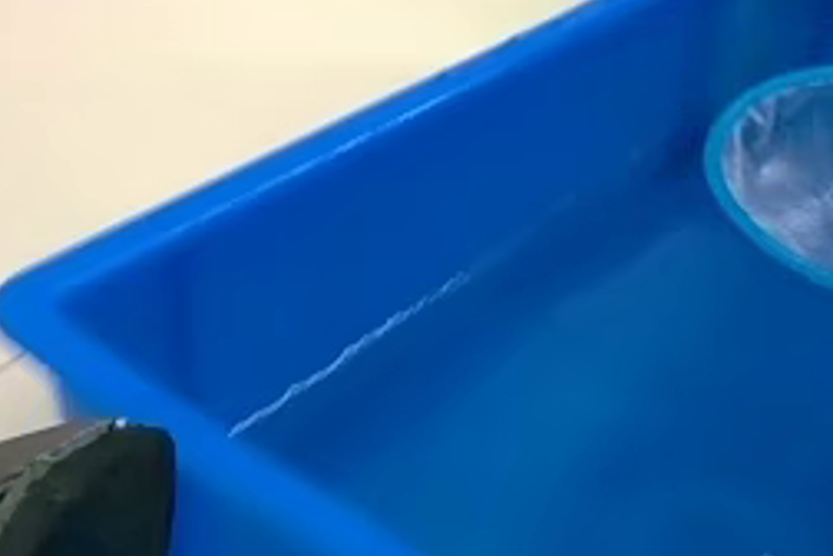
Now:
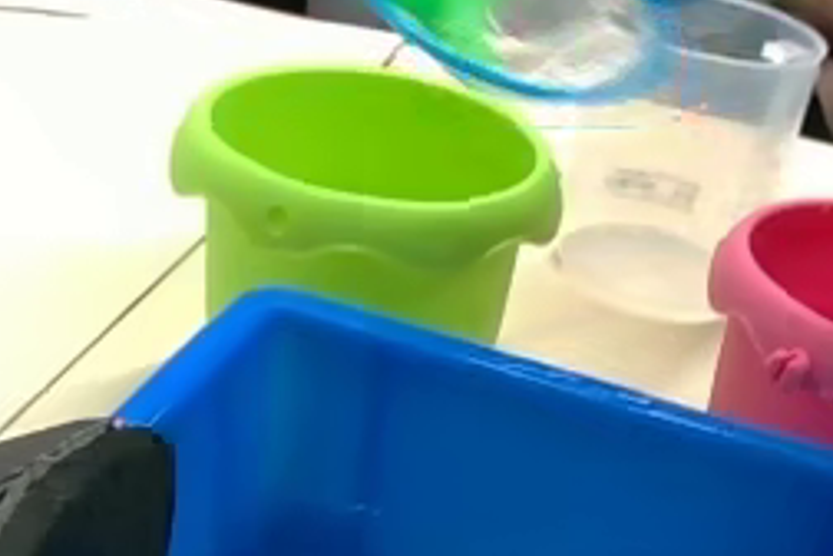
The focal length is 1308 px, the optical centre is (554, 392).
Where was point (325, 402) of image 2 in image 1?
[779, 23]
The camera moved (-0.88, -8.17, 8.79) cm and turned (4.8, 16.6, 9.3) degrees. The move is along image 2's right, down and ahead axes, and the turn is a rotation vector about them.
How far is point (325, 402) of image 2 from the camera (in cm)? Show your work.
Match in image 1: (779, 23)
Lens distortion: small
With the camera's turn undone = (779, 23) rotated by (-4.8, -16.6, -9.3) degrees = (345, 139)
Shift in y = 139 − 402 = -263 px
Pixels from centre = 139 − 392 = -253 px
Depth = (focal length × move down − pixels from centre × move ahead) / shift = (1308 × (-8.17) − (-253) × 8.79) / (-263) = (-10686.36 − (-2223.87)) / (-263) = -8462.49 / (-263) = 32.2 cm
